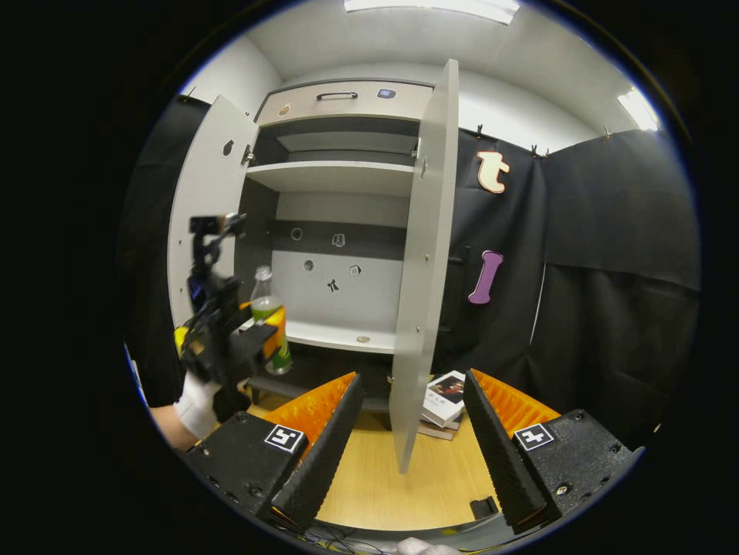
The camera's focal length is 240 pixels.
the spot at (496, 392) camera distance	9.7 centimeters
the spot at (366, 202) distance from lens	72.0 centimeters
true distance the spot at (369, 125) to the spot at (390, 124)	5.7 centimeters
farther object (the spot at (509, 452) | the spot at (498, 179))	The spot at (498, 179)
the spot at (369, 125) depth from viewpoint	49.5 centimeters
